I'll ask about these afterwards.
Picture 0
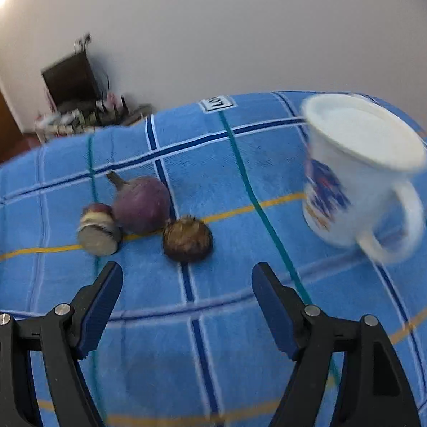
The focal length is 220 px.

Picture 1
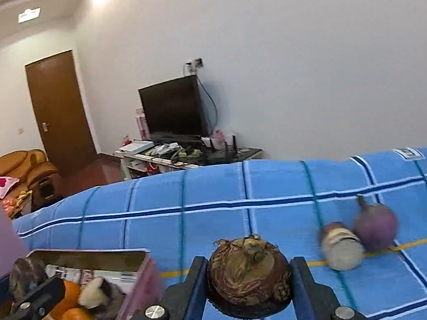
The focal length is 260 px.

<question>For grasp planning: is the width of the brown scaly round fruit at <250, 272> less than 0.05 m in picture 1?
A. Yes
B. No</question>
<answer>A</answer>
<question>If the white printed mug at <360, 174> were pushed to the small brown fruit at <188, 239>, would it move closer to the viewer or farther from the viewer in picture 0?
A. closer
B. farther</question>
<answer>B</answer>
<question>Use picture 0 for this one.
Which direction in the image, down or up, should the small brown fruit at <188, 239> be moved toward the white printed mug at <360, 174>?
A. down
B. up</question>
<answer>B</answer>
